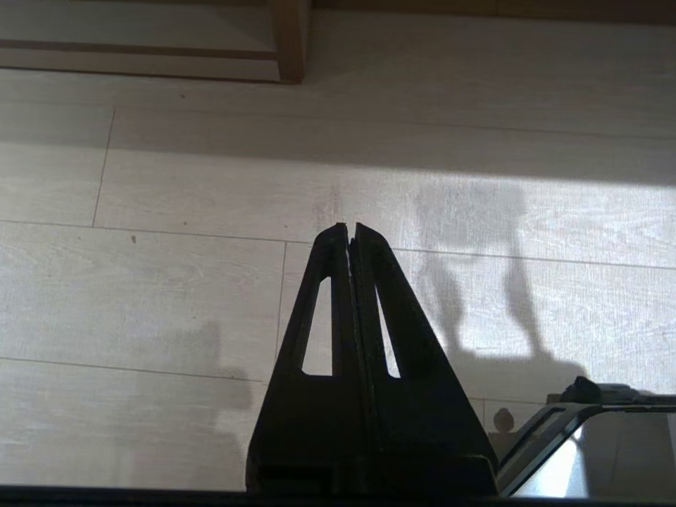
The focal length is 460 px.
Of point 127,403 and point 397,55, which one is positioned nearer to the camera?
point 127,403

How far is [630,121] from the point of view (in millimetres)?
707

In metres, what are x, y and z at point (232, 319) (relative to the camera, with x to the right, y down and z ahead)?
(-0.147, 0.091, 0.629)

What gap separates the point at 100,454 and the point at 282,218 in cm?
40.4

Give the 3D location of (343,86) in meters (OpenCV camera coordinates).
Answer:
(0.009, -0.257, 0.708)

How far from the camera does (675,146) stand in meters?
0.700

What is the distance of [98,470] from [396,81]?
699 millimetres

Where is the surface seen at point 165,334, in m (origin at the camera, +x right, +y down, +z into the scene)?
(-0.240, 0.112, 0.621)

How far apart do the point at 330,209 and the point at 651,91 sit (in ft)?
1.694

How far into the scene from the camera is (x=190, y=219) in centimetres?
65.7

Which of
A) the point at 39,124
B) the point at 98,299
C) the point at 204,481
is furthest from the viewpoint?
the point at 39,124

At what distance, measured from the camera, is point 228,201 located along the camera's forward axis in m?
0.665

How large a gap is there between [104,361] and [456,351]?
0.483 m

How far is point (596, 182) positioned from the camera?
27.00 inches

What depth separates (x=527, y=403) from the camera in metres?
0.619

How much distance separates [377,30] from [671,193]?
497 mm

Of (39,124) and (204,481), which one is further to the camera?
(39,124)

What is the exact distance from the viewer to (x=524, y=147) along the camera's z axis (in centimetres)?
69.4

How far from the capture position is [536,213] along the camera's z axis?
67.3cm

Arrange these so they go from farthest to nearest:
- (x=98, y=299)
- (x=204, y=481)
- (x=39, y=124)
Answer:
(x=39, y=124)
(x=98, y=299)
(x=204, y=481)

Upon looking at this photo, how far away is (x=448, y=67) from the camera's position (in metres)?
0.718

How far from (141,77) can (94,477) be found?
0.587m
